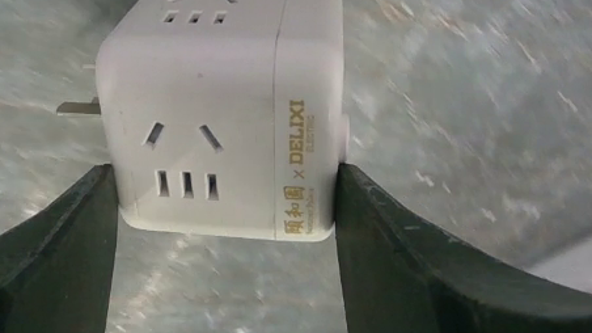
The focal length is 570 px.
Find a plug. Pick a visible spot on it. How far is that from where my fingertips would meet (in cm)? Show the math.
Where the fingertips would meet: pixel (226, 176), depth: about 14.9 cm
Plug: pixel (219, 67), depth: about 12.5 cm
Ahead = object depth - fingertip depth = 12.5 - 14.9 = -2.4 cm
Right of the fingertips: about -0.1 cm
Down from the fingertips: about -2.7 cm
Distance = sqrt(ahead^2 + right^2 + down^2) = sqrt((-2.4)^2 + (-0.1)^2 + (-2.7)^2) = 3.6 cm
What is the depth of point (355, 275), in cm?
11.9
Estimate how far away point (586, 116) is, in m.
0.279
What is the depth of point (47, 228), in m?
0.099
